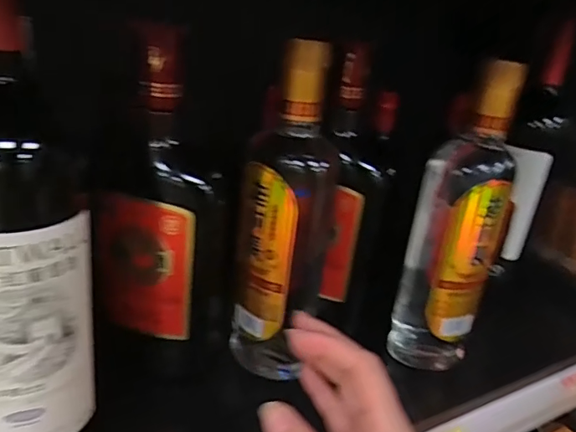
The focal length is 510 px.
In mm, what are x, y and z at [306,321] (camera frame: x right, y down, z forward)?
(11, 65, 310)

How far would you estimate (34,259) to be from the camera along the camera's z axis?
0.24m

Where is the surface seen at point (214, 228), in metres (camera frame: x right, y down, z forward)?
(-0.053, 0.009, 0.364)

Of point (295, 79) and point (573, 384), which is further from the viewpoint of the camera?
point (573, 384)

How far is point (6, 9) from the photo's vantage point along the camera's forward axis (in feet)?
0.74

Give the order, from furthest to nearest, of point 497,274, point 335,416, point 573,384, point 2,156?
1. point 497,274
2. point 573,384
3. point 335,416
4. point 2,156

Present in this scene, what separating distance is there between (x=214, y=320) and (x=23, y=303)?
0.511ft

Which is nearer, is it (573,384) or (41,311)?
(41,311)

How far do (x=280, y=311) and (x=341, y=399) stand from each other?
0.278ft

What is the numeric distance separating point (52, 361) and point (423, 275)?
275mm

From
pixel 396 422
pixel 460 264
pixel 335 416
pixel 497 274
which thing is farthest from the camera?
pixel 497 274

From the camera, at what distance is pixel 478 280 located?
15.74 inches

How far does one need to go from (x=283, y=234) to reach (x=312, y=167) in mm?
50

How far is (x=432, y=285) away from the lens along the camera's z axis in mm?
403

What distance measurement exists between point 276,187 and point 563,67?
0.33 metres

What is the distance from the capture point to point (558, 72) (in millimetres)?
486

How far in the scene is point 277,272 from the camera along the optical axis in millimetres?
359

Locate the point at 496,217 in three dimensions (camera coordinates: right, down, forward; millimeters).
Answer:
(159, 1, 386)

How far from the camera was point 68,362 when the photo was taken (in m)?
0.28

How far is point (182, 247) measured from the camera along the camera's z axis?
0.34 meters

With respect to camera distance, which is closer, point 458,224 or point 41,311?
point 41,311

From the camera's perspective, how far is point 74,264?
0.864 feet

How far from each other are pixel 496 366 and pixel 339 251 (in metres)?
0.28
